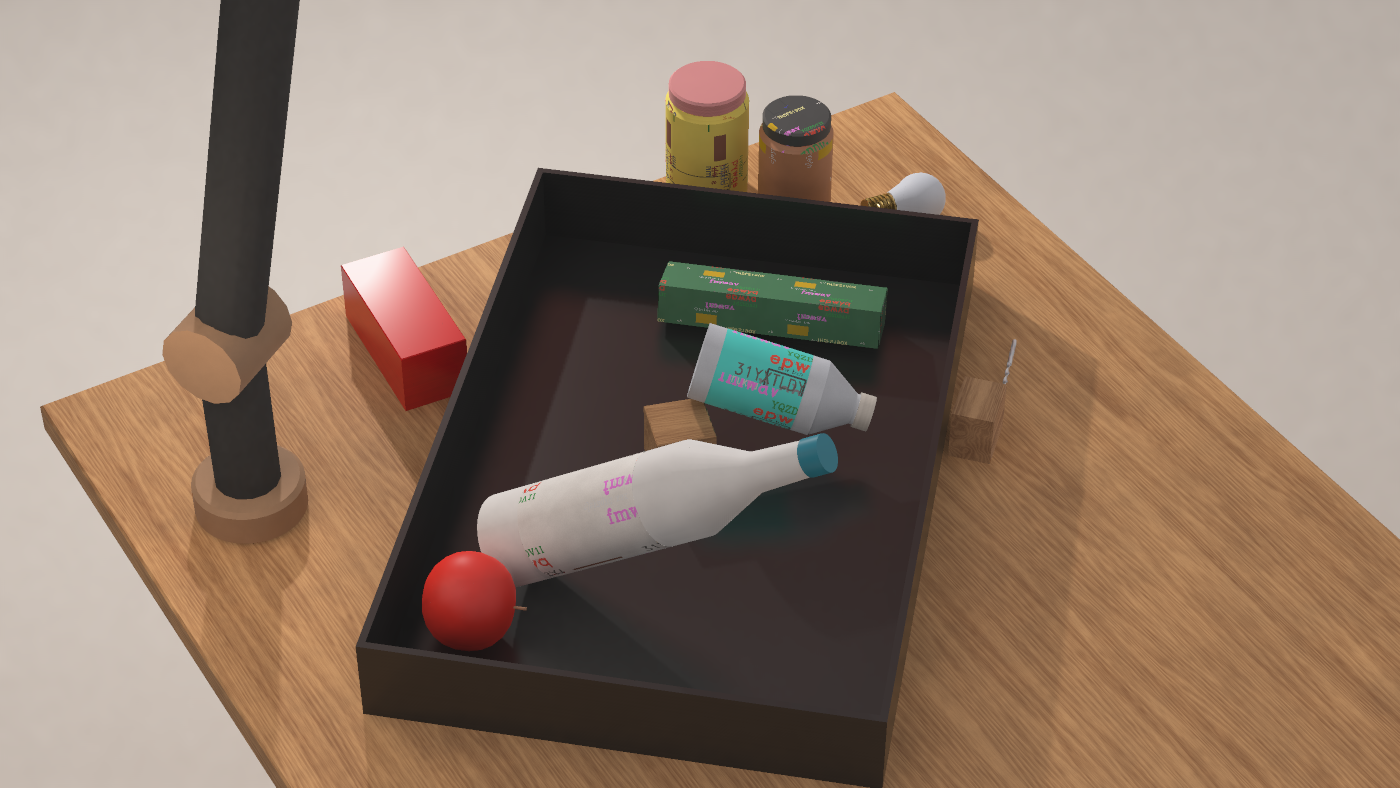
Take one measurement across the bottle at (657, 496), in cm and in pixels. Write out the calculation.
True size ≈ 7.5 cm
Edges: (645, 451), (671, 546)
Apparent size = √((671 − 645)² + (546 − 451)²) = 98 px
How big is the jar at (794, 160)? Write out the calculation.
True size ≈ 9.2 cm
Edges: (793, 197), (798, 95)
Apparent size = √((798 − 793)² + (197 − 95)²) = 102 px
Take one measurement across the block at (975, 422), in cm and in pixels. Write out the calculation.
True size ≈ 6.8 cm
Edges: (968, 459), (984, 380)
Apparent size = √((984 − 968)² + (459 − 380)²) = 81 px
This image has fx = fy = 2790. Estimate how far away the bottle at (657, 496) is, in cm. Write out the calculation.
Depth = focal length × true size / apparent size = 2790 × 7.5 / 98 = 213.5 cm
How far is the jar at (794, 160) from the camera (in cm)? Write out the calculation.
Depth = focal length × true size / apparent size = 2790 × 9.2 / 102 = 251.6 cm
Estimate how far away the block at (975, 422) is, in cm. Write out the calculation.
Depth = focal length × true size / apparent size = 2790 × 6.8 / 81 = 234.2 cm
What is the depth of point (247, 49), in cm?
193.1
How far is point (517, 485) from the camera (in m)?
2.32
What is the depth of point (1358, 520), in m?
2.29
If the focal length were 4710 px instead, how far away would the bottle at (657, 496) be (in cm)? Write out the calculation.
Depth = focal length × true size / apparent size = 4710 × 7.5 / 98 = 360.5 cm
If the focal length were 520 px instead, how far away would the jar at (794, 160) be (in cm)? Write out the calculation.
Depth = focal length × true size / apparent size = 520 × 9.2 / 102 = 46.9 cm
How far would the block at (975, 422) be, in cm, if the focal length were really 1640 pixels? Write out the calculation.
Depth = focal length × true size / apparent size = 1640 × 6.8 / 81 = 137.7 cm
